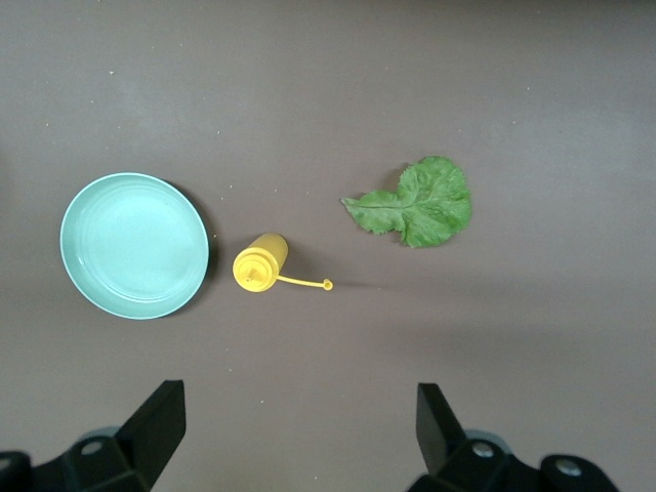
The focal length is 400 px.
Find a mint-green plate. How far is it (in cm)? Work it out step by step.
Location: (133, 240)
Opposite edges: (60, 246), (208, 246)
Span in pixels = 208 - 60 = 148 px
Actual span ~ 19.9 cm
Distance = focal length * actual span / span in pixels = 400 * 19.9 / 148 = 53.8 cm
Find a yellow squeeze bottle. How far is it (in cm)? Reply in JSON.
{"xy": [258, 263], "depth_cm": 40.2}
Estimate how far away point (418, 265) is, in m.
0.552
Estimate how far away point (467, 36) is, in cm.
50.0
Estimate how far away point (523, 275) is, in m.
0.553
